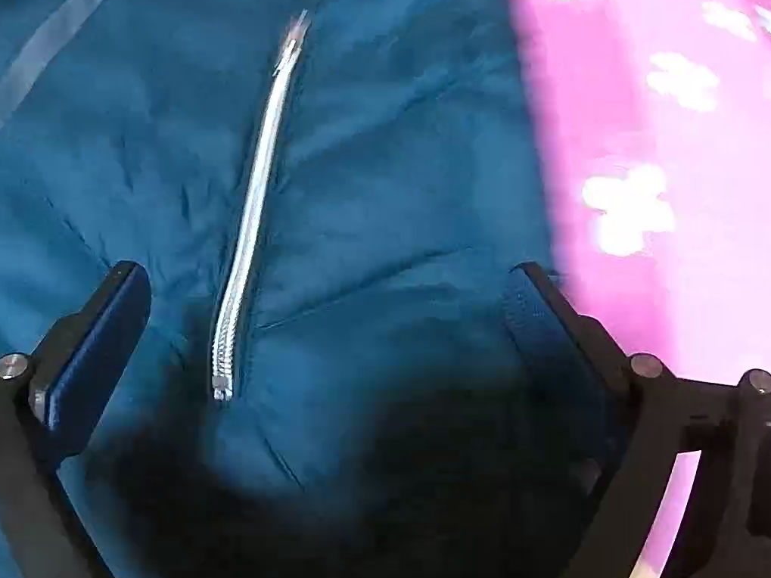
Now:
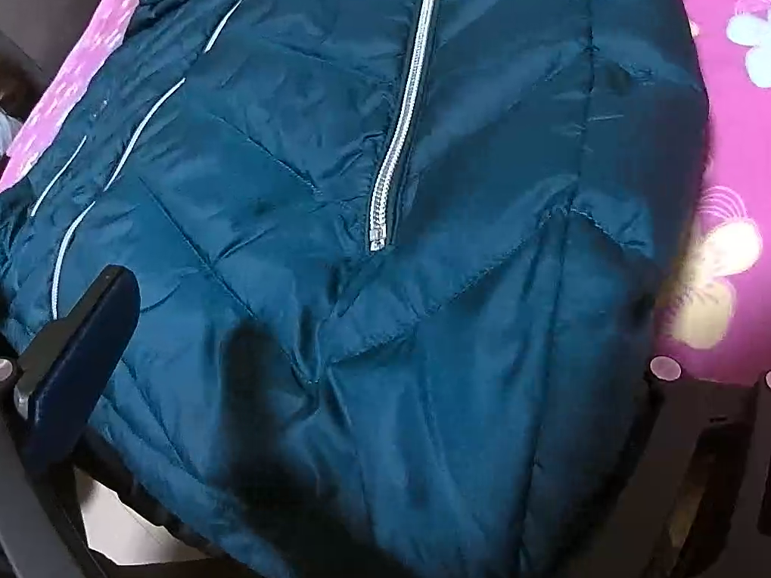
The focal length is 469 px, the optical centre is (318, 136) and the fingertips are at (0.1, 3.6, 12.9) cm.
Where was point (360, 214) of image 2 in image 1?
[200, 354]
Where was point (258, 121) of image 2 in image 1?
[76, 203]
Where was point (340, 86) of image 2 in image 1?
[172, 182]
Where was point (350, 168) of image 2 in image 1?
[183, 294]
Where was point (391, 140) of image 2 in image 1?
[230, 272]
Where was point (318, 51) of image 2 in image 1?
[148, 125]
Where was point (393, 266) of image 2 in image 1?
[257, 429]
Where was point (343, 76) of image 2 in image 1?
[176, 169]
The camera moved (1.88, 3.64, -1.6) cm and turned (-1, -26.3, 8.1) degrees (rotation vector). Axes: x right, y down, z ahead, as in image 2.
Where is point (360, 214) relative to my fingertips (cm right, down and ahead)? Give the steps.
Same point in image 1: (200, 354)
Lens distortion: too large to triangulate
Depth by eye ≈ 14.5 cm
Right of the camera = (x - centre x) · depth / focal length = (360 - 318) · 14.5 / 469 = 1.3 cm
Down from the camera = (y - centre y) · depth / focal length = (214 - 136) · 14.5 / 469 = 2.4 cm
From the fingertips = (right, down, depth) - fingertips = (1.3, 2.4, 14.5) - (0.1, 3.6, 12.9) = (1.2, -1.2, 1.6) cm
Between the fingers? no
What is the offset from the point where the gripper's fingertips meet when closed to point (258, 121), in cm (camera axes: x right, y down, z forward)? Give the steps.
Same point in image 1: (76, 203)
Lens distortion: too large to triangulate
Depth by eye ≈ 20.4 cm
Right of the camera = (x - centre x) · depth / focal length = (258 - 318) · 20.4 / 469 = -2.6 cm
Down from the camera = (y - centre y) · depth / focal length = (121 - 136) · 20.4 / 469 = -0.7 cm
From the fingertips = (right, down, depth) - fingertips = (-2.6, -0.7, 20.4) - (0.1, 3.6, 12.9) = (-2.7, -4.3, 7.5) cm
Between the fingers? no
